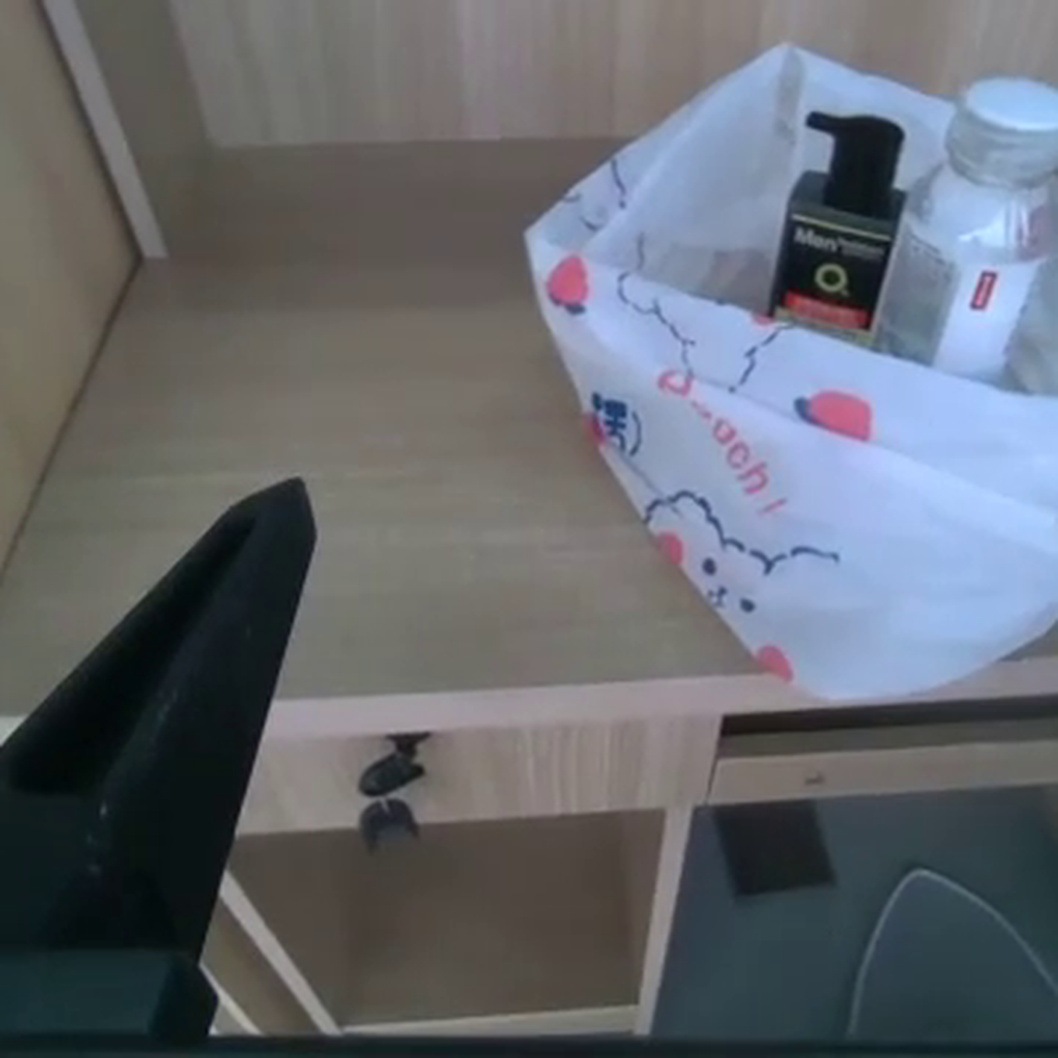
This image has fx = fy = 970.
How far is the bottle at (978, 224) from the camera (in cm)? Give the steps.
Physical size ≈ 5.0 cm
Edge pixels: (905, 209), (1049, 239)
Size in the image = √((1049 − 905)² + (239 − 209)²) = 147 px
Distance from the camera = focal length × physical size / size in the image = 970 × 5.0 / 147 = 33.0 cm
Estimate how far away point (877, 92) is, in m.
0.455
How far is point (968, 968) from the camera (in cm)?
94.8
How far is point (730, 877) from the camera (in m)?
0.990
